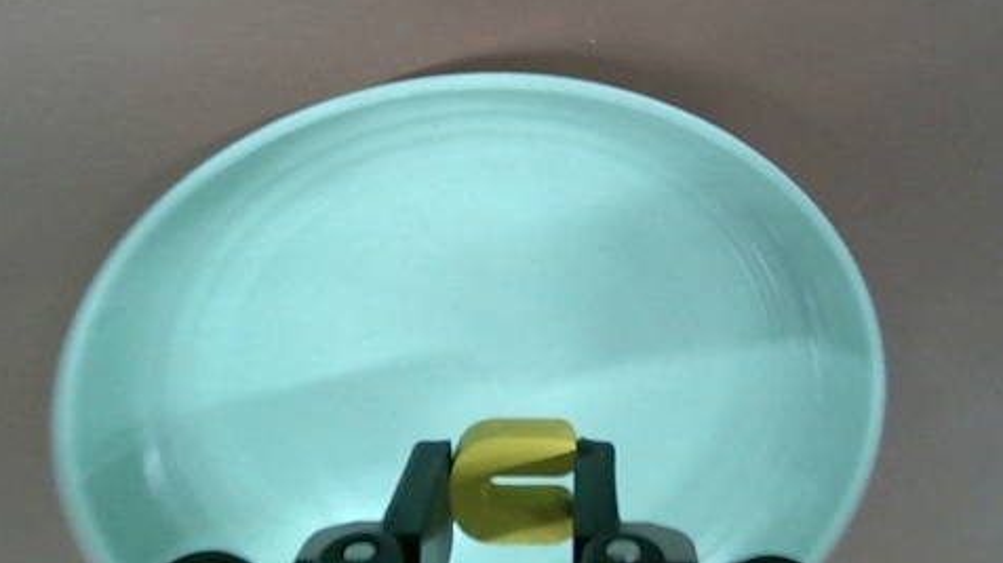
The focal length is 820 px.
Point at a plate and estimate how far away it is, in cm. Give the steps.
Location: (418, 260)
Opposite edges: (70, 334), (873, 317)
Apparent size = √((873 - 70)² + (334 - 317)²) = 803 px
Real size ≈ 17.9 cm
Distance from the camera = focal length · real size / apparent size = 820 · 17.9 / 803 = 18.3 cm
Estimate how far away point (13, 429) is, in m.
0.21
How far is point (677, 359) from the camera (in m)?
0.22
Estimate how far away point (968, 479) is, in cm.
25.8
